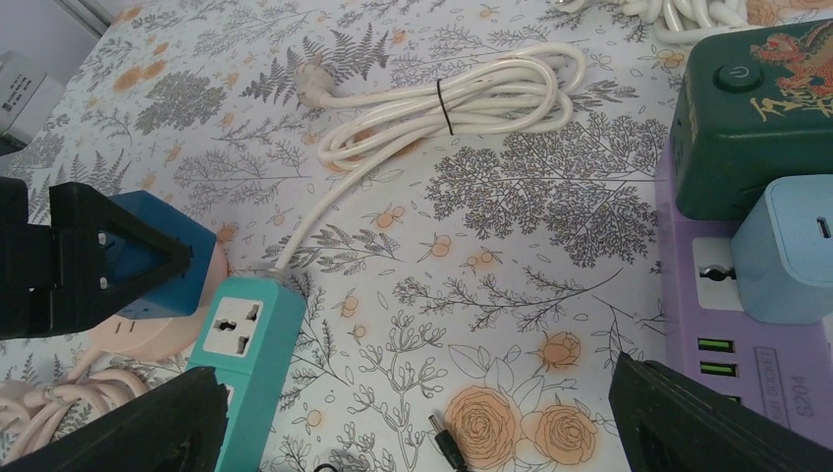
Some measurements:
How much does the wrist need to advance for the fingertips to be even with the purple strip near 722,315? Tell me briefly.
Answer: Approx. 7.6 cm.
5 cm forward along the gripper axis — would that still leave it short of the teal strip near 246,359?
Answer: yes
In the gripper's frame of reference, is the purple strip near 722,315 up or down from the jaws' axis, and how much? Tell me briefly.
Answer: Move 3.1 cm down.
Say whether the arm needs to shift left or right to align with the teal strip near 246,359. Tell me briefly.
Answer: The teal strip near 246,359? left.
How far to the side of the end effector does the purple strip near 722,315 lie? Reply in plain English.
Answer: 12.3 cm to the right to line up with the purple strip near 722,315.
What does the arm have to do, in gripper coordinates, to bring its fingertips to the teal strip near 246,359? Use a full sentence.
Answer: It's 10.3 cm to the left, 9.2 cm down and 11.2 cm forward.
